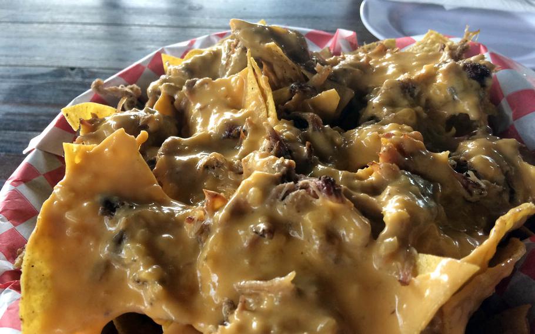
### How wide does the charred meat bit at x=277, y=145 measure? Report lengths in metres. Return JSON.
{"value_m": 0.011}

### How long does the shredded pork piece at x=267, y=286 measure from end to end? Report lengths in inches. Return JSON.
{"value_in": 1.1}

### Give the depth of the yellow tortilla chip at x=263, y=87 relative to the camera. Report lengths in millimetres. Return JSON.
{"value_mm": 444}

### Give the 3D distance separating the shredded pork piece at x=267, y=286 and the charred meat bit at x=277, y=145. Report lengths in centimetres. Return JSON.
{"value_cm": 9.2}

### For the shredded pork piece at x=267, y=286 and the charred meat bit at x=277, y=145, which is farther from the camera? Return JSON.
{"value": "charred meat bit"}

